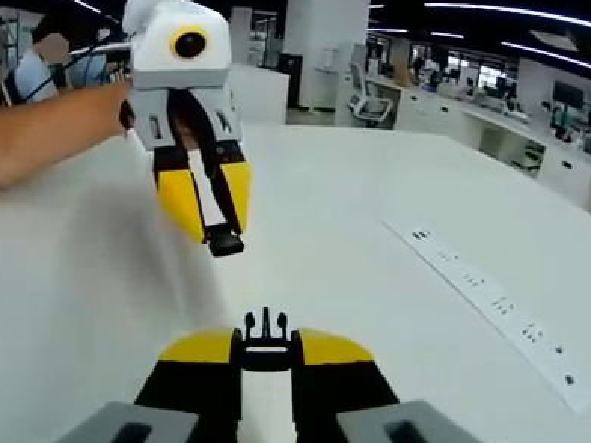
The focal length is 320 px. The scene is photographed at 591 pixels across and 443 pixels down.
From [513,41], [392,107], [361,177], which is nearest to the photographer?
[361,177]

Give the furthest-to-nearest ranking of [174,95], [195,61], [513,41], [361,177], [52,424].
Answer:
[513,41], [361,177], [174,95], [195,61], [52,424]

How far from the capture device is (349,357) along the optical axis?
0.09 metres

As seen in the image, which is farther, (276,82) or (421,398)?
(276,82)

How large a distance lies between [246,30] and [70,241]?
5.71 metres

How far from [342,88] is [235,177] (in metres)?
3.90

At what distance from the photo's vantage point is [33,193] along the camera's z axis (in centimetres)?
29.9

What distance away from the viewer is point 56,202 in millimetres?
293

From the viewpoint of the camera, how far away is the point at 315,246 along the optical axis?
297mm

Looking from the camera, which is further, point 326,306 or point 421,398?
point 326,306

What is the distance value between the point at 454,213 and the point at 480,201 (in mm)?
98

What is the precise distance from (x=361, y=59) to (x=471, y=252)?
3733mm

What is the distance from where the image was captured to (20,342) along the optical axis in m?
0.14

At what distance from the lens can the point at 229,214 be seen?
0.20 metres

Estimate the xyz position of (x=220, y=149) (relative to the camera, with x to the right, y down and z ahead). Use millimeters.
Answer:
(-52, -50, 213)

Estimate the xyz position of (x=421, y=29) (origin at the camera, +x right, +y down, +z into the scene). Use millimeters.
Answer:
(2442, -3479, 4771)

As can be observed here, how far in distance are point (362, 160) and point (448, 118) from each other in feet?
7.16

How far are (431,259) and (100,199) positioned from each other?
0.37 m

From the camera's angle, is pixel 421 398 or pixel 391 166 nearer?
pixel 421 398

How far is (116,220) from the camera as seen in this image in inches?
11.22

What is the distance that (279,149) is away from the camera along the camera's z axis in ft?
1.76

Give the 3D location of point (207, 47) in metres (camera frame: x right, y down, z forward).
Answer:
(-0.062, -0.126, 0.199)

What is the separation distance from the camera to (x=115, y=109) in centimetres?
25.8
